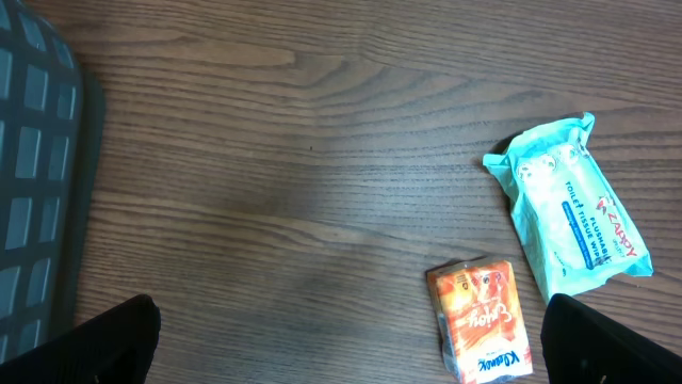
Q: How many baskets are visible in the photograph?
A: One basket
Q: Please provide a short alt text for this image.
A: Two small packets lie on a wood-grain surface near a grey basket, with dark gripper tips at the lower edge.
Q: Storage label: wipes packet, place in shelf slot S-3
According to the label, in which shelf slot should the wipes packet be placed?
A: The wipes packet should be placed in shelf slot S-3.
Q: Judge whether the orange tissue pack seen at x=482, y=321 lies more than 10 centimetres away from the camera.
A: yes
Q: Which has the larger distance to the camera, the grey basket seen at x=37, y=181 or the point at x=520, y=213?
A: the point at x=520, y=213
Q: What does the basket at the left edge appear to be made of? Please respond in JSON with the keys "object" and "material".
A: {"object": "basket", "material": "plastic"}
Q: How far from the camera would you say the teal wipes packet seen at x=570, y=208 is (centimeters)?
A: about 22.6 centimetres
